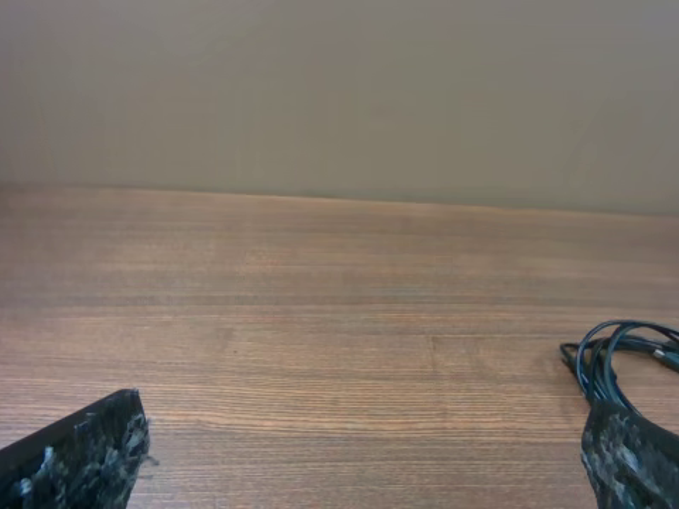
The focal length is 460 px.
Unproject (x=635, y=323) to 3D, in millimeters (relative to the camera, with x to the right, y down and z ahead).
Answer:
(262, 61, 385)

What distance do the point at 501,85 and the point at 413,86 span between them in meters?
0.109

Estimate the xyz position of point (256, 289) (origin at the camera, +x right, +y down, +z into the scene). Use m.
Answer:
(-0.076, 0.032, 0.433)

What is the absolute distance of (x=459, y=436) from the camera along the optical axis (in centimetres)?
29.3

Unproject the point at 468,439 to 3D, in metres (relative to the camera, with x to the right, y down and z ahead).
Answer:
(0.084, 0.120, 0.291)

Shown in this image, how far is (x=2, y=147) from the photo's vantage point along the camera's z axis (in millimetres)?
616

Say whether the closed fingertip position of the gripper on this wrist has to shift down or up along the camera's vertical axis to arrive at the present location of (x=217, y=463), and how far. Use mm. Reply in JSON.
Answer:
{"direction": "down", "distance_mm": 89}

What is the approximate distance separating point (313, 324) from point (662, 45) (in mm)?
532

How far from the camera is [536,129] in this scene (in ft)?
1.899

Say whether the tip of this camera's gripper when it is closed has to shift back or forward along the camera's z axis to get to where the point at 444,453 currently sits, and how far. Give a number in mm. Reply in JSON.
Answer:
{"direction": "forward", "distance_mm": 186}

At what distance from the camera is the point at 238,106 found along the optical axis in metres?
0.580

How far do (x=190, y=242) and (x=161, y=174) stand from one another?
6.68 inches

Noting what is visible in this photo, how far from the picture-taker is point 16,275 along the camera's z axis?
0.444 metres

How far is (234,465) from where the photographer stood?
273mm

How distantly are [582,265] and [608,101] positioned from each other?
0.228 meters

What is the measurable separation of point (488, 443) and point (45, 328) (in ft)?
1.132

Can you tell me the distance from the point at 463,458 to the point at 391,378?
0.259 feet

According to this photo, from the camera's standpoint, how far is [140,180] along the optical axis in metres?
0.632

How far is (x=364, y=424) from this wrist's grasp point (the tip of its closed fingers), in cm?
22.0

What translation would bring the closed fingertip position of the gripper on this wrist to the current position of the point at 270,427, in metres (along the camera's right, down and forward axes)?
(-0.049, 0.077, 0.202)

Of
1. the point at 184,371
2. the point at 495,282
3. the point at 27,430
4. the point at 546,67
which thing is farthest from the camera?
the point at 546,67

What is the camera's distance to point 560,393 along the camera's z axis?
1.070 ft

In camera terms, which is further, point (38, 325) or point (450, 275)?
point (450, 275)

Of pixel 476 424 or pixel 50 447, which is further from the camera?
pixel 476 424

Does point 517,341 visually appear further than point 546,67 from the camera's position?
No

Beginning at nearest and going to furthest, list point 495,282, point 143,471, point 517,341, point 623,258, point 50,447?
point 50,447, point 143,471, point 517,341, point 495,282, point 623,258

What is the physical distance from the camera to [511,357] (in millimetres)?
360
